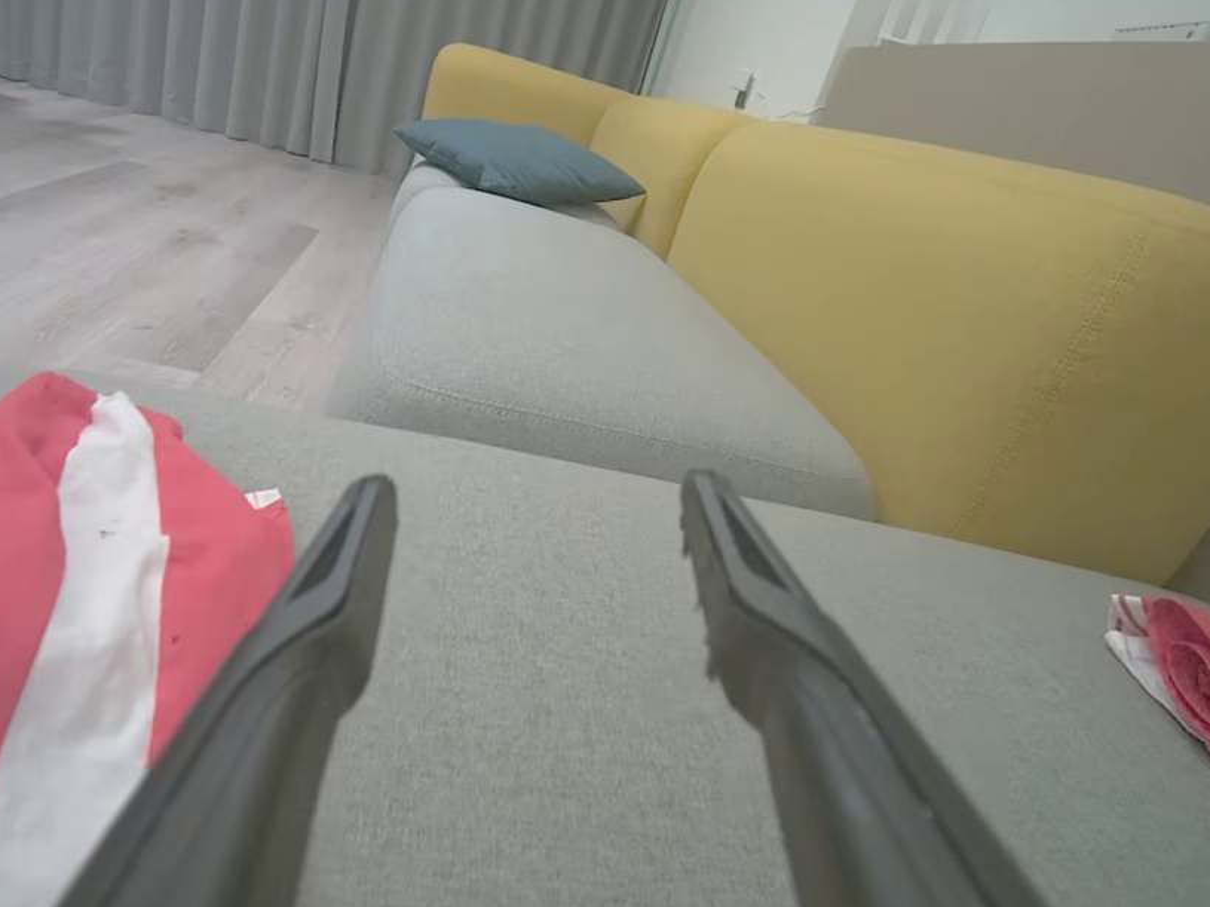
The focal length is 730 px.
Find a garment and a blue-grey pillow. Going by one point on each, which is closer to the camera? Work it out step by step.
Garment: at (2, 613), depth ≈ 19.7 cm
Blue-grey pillow: at (515, 161), depth ≈ 166.9 cm
Compare the depths: 19.7 < 166.9
Closer to the camera: garment
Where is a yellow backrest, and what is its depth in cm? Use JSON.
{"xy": [1044, 328], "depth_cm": 65.3}
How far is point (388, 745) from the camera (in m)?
0.250
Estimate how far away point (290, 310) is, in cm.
163.1
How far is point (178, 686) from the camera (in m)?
0.220
